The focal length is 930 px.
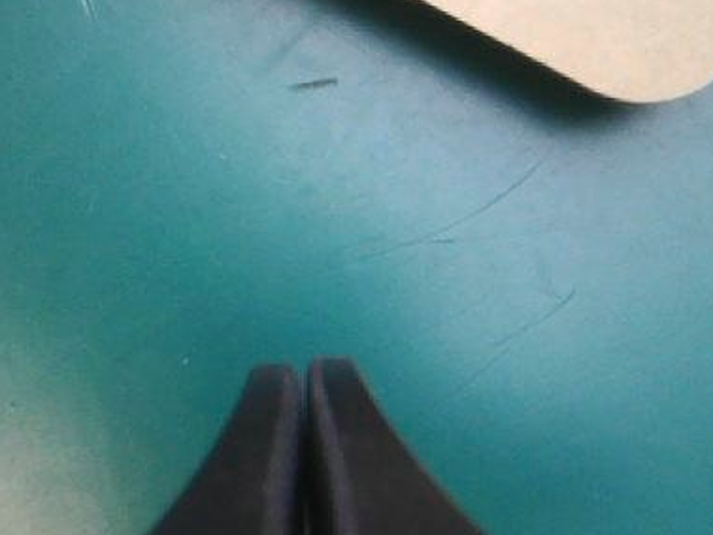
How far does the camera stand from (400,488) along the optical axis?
8.8 centimetres

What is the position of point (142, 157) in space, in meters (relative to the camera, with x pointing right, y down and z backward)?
(-0.043, -0.022, -0.184)

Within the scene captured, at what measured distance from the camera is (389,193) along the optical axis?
7.31 inches

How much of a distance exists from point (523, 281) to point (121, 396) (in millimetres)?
82

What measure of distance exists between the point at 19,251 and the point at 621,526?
128 millimetres

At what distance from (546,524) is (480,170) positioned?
69mm

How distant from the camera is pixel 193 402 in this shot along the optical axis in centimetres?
18.4

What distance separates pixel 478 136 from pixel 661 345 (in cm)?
5.3

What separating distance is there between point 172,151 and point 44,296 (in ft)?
0.126

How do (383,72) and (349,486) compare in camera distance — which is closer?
(349,486)

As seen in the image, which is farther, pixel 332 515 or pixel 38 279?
pixel 38 279

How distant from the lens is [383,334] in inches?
7.31

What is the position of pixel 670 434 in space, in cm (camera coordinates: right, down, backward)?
(5.9, 3.1, -18.7)

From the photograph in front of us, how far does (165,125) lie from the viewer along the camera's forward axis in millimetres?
184

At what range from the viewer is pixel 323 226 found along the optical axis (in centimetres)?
18.5

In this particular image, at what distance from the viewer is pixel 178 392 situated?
18.4cm

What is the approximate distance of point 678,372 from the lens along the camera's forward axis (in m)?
0.188

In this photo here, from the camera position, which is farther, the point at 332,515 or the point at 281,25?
the point at 281,25

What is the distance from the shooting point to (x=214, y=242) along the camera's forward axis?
18.4 centimetres

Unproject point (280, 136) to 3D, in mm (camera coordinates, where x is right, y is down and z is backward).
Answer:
(-15, -26, -185)

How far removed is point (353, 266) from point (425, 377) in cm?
2.6
